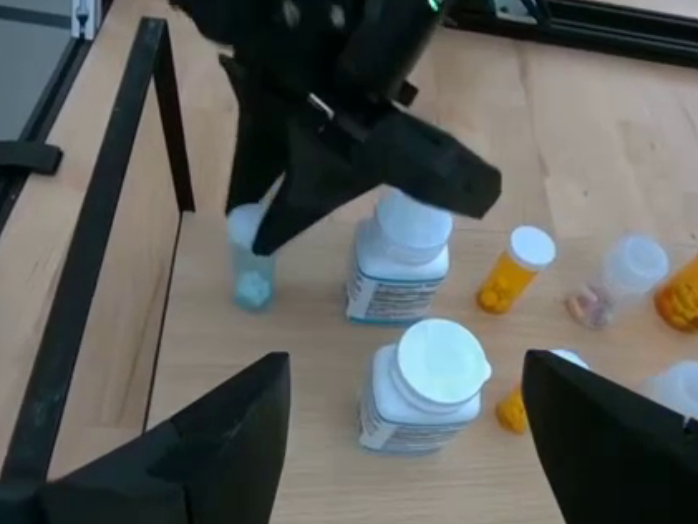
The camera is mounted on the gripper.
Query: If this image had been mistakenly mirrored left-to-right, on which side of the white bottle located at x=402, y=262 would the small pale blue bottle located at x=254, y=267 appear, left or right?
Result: right
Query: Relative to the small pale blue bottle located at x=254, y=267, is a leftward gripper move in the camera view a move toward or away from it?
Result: toward
